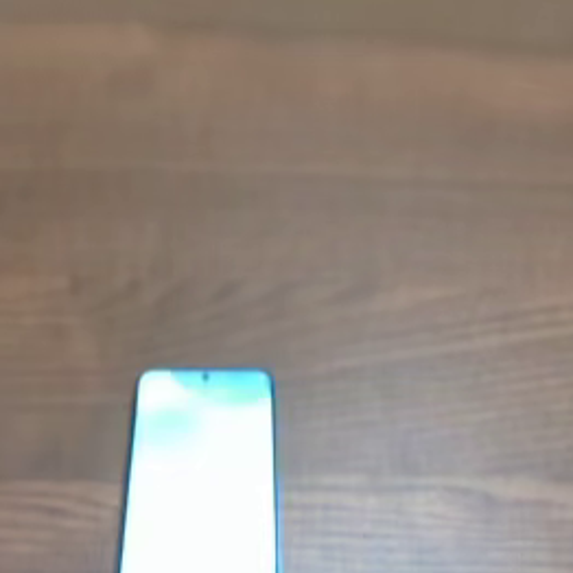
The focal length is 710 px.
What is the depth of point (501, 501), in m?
0.37
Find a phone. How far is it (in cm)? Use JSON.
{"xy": [202, 462], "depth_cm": 36.2}
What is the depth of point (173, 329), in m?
0.42
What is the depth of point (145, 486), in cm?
35.1
